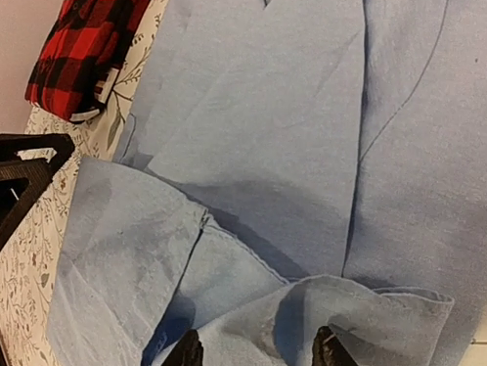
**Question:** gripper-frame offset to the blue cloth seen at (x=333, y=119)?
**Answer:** right by 1.3 inches, up by 1.9 inches and forward by 2.8 inches

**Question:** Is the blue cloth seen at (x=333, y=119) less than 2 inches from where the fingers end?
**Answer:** no

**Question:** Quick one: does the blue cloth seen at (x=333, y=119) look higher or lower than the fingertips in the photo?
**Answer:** higher

